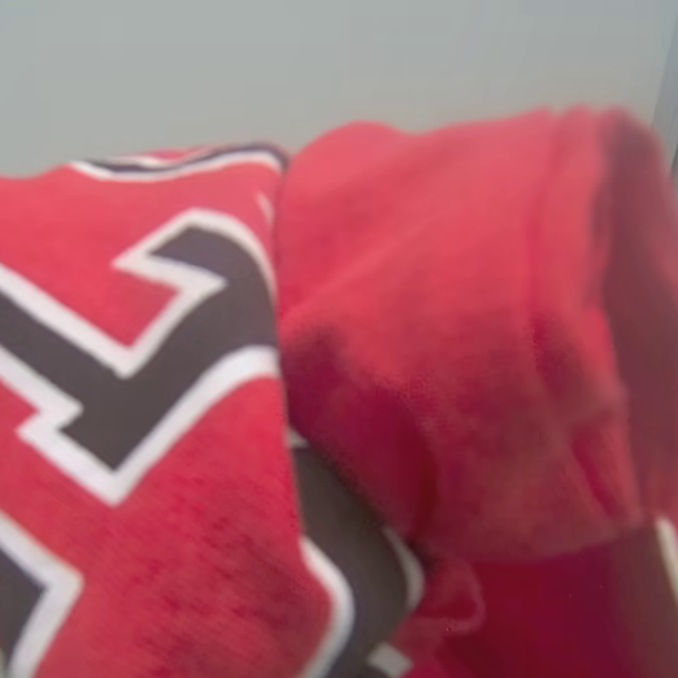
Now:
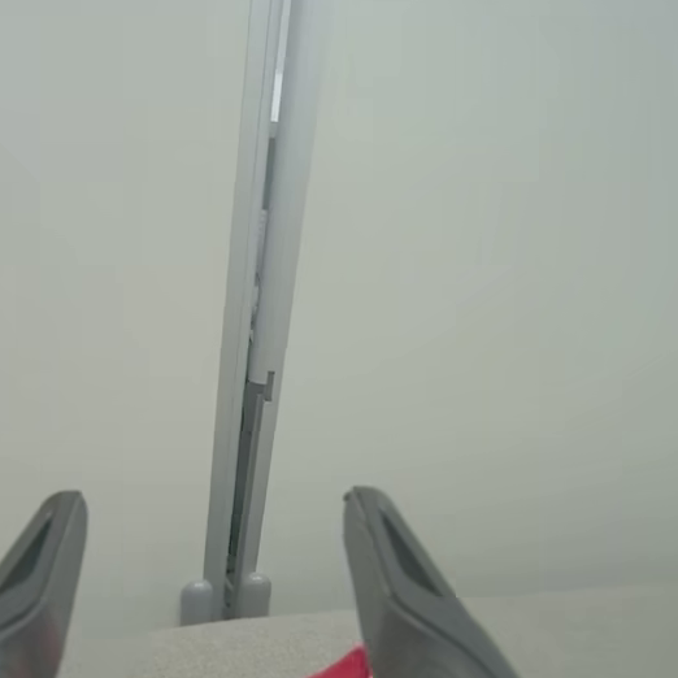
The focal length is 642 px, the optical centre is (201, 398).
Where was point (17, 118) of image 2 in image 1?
out of view
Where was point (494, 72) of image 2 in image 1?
out of view
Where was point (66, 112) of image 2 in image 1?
out of view
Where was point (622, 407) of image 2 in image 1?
out of view
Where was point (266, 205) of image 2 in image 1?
out of view
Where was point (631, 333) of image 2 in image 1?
out of view
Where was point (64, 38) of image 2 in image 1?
out of view
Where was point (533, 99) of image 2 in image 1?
out of view
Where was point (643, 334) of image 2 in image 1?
out of view
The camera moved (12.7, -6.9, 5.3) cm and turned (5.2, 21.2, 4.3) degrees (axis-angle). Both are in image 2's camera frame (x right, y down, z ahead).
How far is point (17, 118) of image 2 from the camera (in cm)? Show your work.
Match in image 1: out of view, so can't triangulate
Depth by eye ≈ 55.8 cm
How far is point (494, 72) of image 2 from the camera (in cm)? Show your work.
Match in image 1: out of view, so can't triangulate
Depth by eye ≈ 62.8 cm
